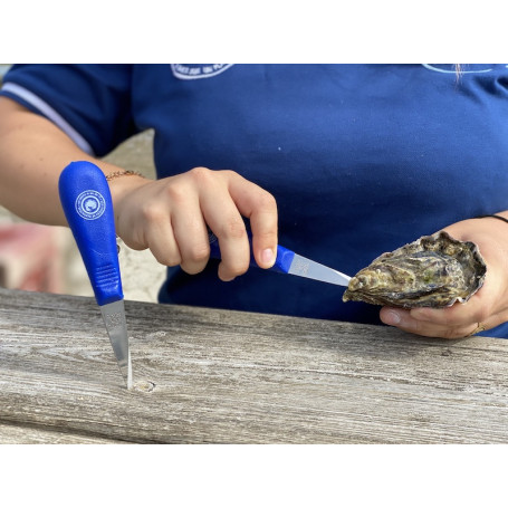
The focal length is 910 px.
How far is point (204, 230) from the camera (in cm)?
67.7
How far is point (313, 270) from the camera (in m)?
0.700
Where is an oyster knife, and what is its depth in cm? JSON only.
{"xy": [98, 248], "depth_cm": 62.2}
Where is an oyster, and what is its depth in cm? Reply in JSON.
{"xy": [421, 275], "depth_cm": 70.3}
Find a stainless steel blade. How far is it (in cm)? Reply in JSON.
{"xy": [118, 336], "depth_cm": 63.9}
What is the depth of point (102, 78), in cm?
92.4
